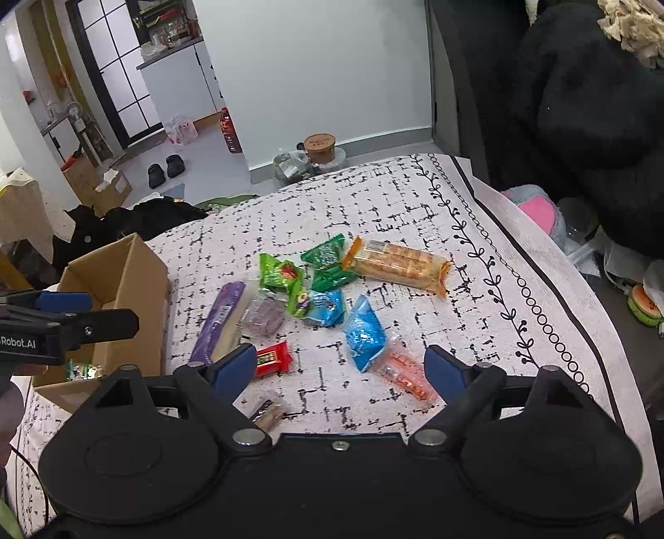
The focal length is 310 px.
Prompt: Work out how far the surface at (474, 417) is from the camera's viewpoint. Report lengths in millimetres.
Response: Somewhere near 63 millimetres.

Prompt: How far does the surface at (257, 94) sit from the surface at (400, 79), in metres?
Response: Roughly 0.634 metres.

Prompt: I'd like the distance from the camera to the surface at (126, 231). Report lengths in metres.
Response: I'd say 0.957 metres.

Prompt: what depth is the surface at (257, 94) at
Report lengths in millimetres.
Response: Around 1140 millimetres.

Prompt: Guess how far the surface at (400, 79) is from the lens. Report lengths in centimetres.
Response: The camera is 118.0 centimetres from the surface at (400, 79).

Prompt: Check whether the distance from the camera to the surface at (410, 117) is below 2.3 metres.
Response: yep

